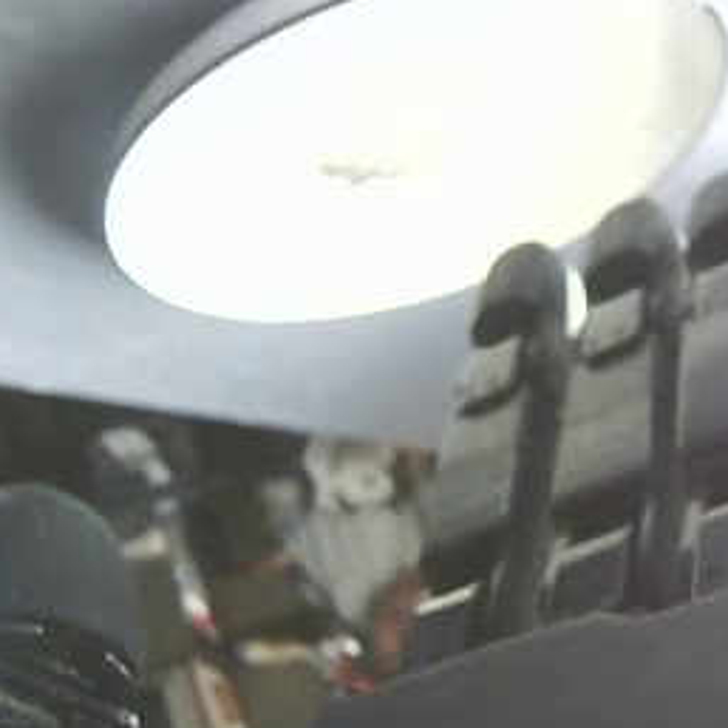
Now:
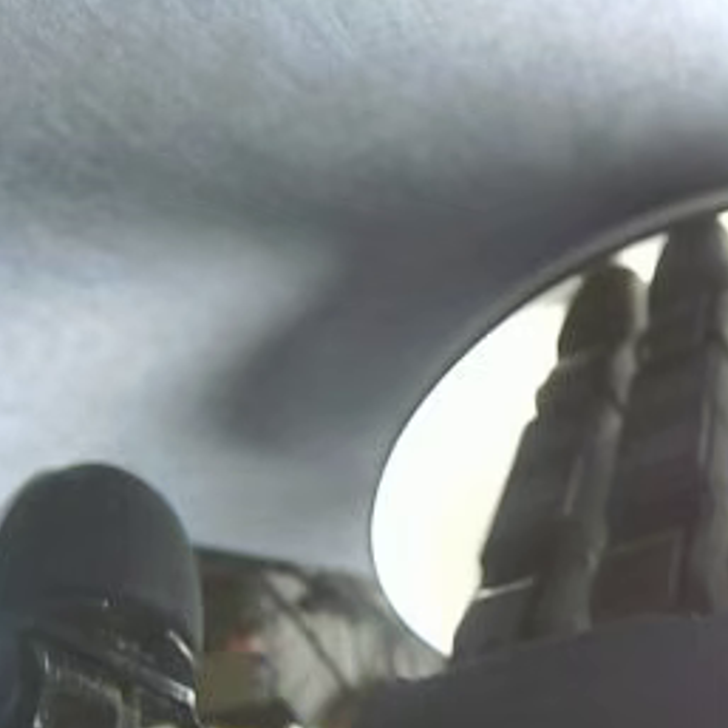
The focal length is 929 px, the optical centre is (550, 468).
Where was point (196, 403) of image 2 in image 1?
out of view
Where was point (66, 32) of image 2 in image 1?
out of view
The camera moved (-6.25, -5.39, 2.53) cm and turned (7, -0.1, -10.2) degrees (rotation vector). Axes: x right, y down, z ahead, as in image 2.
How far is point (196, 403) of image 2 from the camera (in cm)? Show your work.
Match in image 1: out of view, so can't triangulate
Depth ≈ 24.6 cm
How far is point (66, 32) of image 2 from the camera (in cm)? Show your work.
Match in image 1: out of view, so can't triangulate
Depth ≈ 11.6 cm
